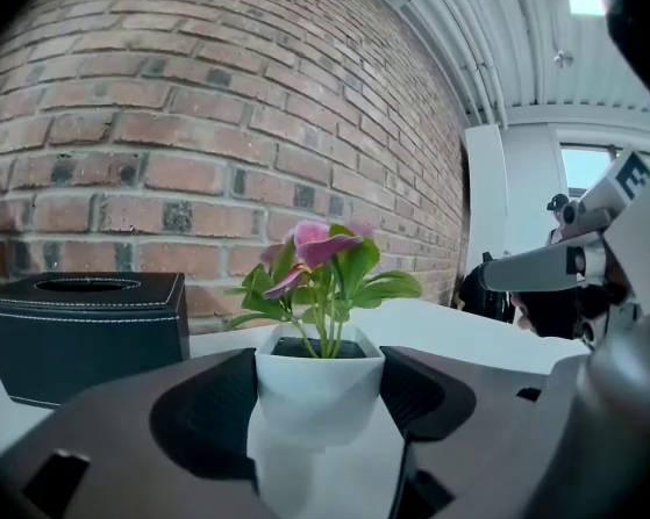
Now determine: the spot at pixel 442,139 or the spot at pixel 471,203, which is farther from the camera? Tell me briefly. The spot at pixel 471,203 is the farther one.
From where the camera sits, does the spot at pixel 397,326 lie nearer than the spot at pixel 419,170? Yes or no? yes
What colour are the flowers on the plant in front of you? The flowers are pinkish-purple.
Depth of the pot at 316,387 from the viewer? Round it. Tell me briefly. I'd say 0.07 m.
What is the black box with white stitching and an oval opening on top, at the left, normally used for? It is normally used for holding and dispensing tissues.
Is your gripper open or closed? Open, around the pot.
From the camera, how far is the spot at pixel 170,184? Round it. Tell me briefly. Somewhere near 0.17 m.
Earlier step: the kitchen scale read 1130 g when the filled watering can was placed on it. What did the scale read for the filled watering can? 1130 g
